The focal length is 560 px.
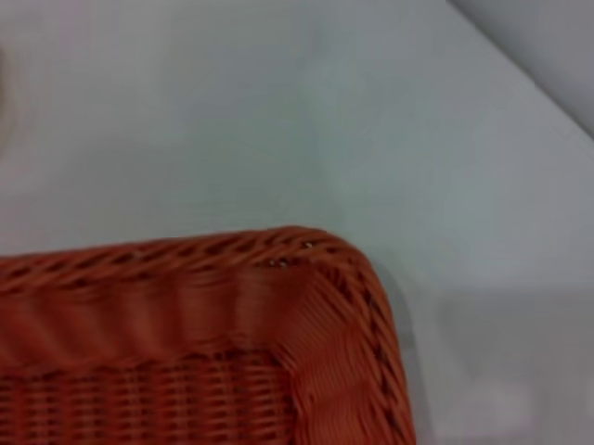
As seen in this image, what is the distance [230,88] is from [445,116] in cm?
14.3

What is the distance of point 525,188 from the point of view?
37.2 centimetres

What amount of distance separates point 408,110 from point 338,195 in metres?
0.08

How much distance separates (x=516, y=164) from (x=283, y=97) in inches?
6.32

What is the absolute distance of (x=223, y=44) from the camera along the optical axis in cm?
36.4

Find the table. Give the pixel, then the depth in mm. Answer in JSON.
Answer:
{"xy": [279, 111], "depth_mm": 356}

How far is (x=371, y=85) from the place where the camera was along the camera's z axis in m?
0.37

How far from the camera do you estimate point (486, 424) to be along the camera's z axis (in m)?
0.32

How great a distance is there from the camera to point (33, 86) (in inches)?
13.81

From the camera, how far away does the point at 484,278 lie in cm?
34.7

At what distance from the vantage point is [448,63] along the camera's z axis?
39.1 cm

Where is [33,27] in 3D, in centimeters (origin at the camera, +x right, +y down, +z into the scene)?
(-17.2, -12.6, 36.2)

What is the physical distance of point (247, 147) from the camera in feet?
1.14

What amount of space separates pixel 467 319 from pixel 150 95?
23.8 cm

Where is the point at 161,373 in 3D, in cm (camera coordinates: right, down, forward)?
(-7.9, 8.4, 31.7)

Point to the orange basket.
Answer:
(306, 307)
